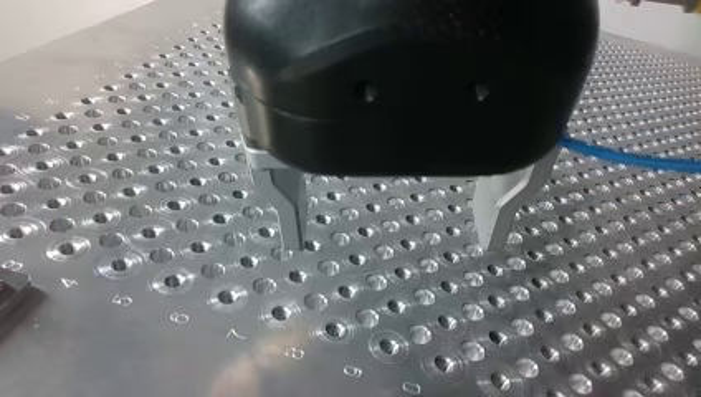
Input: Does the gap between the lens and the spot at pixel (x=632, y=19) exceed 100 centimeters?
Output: no
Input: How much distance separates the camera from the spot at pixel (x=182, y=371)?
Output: 15.3 centimeters
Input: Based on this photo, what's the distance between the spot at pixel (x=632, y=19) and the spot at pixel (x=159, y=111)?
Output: 69.1 centimeters
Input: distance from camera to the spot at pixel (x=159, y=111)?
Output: 27.3 centimeters
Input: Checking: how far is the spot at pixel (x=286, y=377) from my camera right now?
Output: 15.9 centimeters
